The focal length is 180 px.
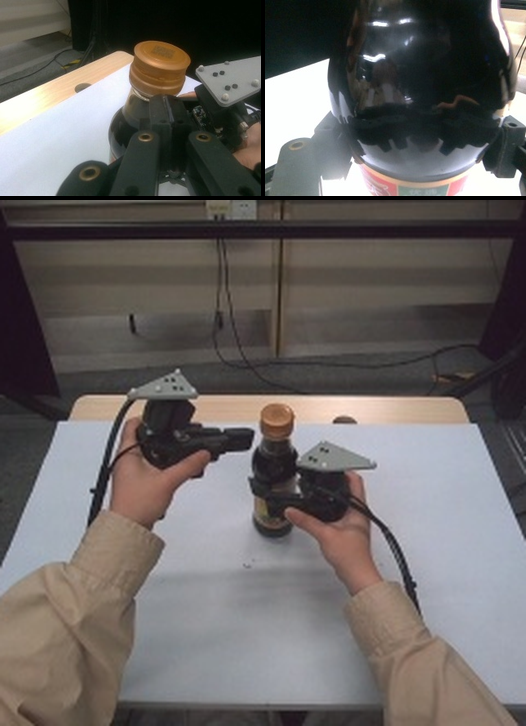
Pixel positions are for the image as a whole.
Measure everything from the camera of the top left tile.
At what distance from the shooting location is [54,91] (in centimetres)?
46.0

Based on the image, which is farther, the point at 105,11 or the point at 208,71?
the point at 105,11

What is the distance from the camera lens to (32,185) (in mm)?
272

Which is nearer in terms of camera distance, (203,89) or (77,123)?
(203,89)

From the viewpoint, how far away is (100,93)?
0.444 metres

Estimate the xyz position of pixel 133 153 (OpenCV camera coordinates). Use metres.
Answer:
(0.001, 0.020, 0.062)

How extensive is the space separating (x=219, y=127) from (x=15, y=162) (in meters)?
0.307

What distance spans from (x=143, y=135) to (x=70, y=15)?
5.300 ft

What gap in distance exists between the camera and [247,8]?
63.9 cm

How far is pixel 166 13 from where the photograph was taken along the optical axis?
2.911 feet

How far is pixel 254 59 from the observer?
170 mm

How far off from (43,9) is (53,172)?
5.163 feet

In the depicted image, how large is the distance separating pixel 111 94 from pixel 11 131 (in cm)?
21.0

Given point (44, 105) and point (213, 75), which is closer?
point (213, 75)

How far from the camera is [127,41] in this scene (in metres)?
1.204

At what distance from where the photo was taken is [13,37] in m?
1.408

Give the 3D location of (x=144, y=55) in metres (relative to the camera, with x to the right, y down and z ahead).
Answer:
(0.010, -0.030, 0.125)

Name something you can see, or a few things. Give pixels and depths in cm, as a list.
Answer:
- cap (160,68): 12.1 cm
